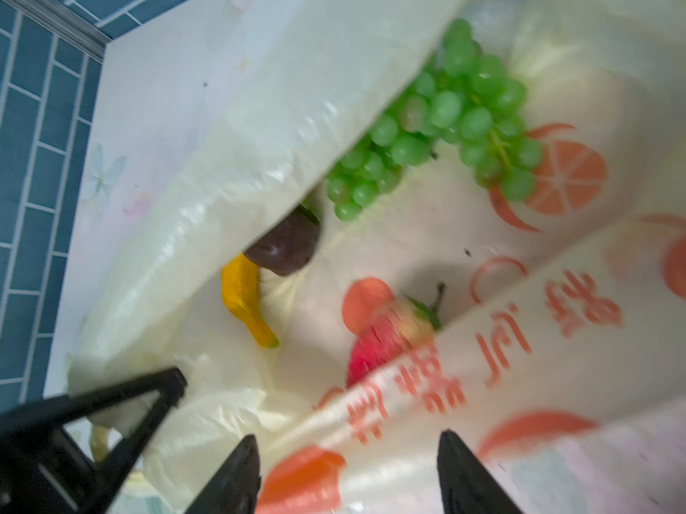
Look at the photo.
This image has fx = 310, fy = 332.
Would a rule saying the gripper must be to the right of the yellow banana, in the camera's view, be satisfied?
yes

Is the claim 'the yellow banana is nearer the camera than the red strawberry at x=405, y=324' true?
no

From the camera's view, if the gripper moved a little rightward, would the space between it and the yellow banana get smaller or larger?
larger

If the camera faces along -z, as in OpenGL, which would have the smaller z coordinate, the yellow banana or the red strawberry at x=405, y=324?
the yellow banana

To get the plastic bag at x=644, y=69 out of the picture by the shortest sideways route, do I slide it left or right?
right

